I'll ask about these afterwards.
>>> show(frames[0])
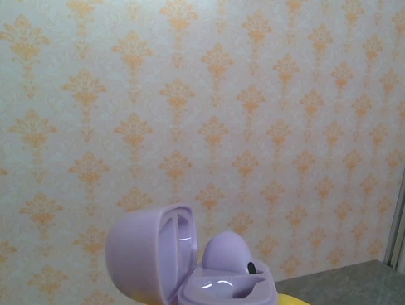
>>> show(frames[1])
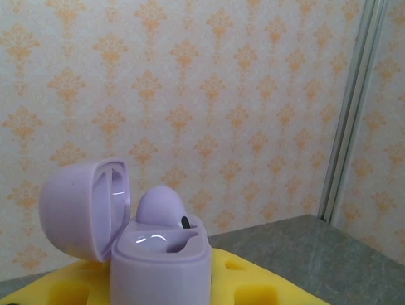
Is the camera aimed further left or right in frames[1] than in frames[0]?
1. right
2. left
1

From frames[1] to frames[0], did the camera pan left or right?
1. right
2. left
2

